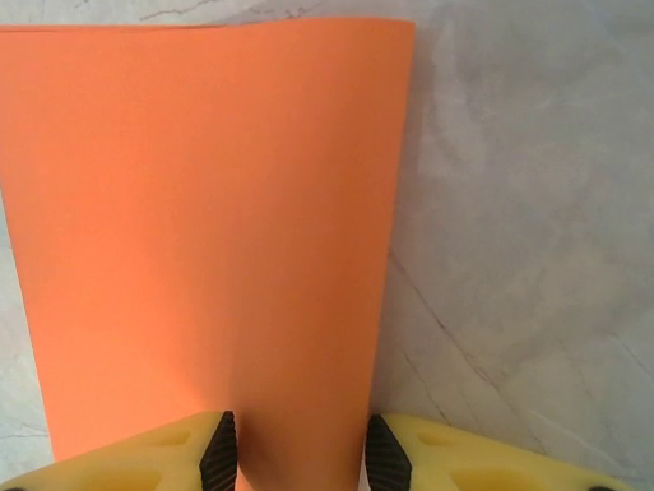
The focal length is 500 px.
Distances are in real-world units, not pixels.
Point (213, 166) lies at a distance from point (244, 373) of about 0.040 m.
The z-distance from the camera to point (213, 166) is 0.085 m.
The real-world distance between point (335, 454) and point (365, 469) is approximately 0.009 m.
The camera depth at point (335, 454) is 0.093 m.
